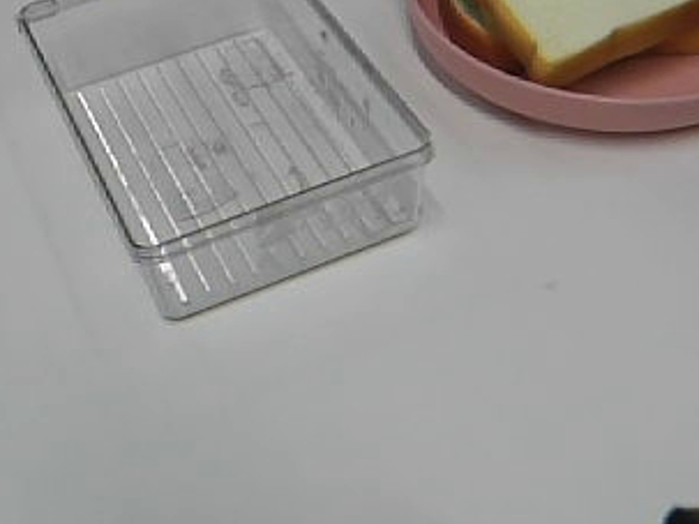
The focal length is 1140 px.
Depth to the spot at pixel x=95, y=305, please.
(A) 1016 mm (B) 2133 mm (C) 230 mm (D) 484 mm
D
the spot at pixel x=596, y=425 further from lens than the spot at pixel x=513, y=227
(A) No (B) Yes
A
Is it the case that the spot at pixel x=695, y=19 is closer to the camera than the spot at pixel x=605, y=460?
(A) Yes (B) No
B
